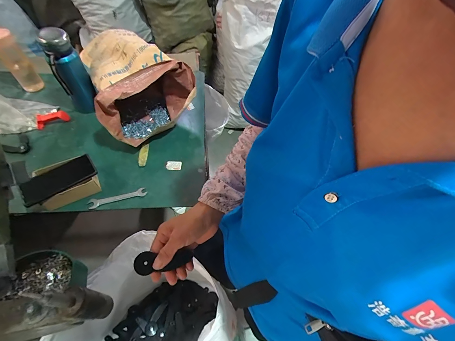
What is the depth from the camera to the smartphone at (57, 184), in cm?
53.6
